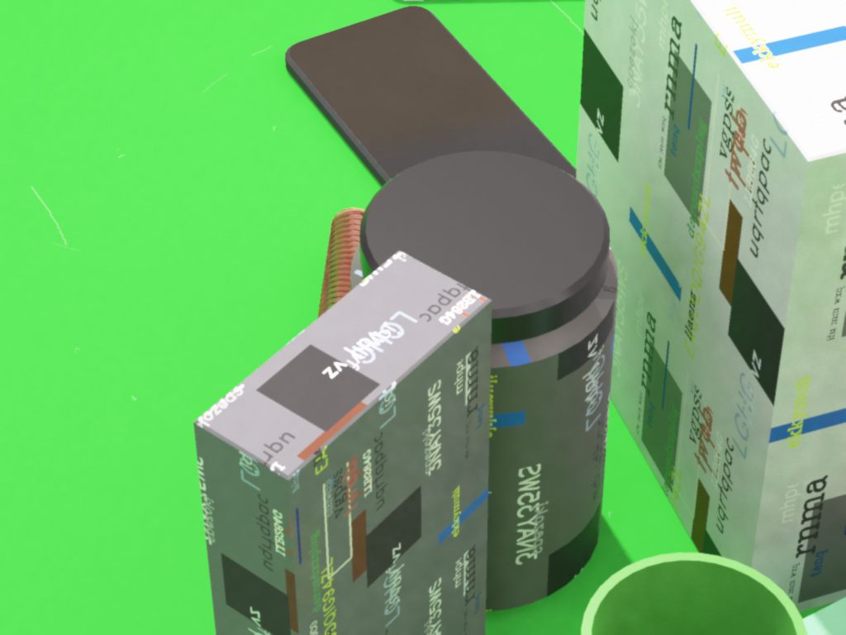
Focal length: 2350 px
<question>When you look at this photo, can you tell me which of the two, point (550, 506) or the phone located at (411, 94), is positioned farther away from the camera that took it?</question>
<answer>The phone located at (411, 94)</answer>
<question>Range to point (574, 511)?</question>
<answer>Roughly 79.9 cm</answer>
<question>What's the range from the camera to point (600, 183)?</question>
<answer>Roughly 84.8 cm</answer>
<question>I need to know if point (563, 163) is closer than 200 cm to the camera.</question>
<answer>Yes</answer>
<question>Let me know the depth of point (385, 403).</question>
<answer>Roughly 66.8 cm</answer>
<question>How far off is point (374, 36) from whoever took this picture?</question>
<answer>Roughly 104.8 cm</answer>
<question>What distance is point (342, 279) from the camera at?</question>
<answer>Roughly 90.9 cm</answer>
